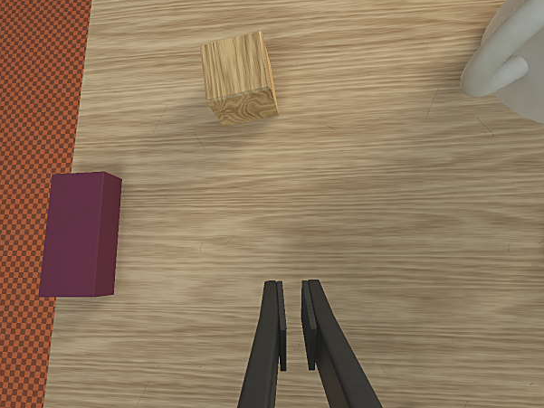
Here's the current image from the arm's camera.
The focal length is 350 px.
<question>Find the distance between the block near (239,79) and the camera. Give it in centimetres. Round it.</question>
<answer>17 cm.</answer>
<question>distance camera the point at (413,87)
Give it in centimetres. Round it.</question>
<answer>19 cm.</answer>
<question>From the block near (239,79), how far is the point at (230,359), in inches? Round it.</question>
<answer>5 in.</answer>
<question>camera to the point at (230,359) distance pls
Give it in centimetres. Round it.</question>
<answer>18 cm.</answer>
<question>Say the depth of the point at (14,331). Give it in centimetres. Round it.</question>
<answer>108 cm.</answer>
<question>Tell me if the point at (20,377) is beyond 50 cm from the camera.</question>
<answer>Yes.</answer>
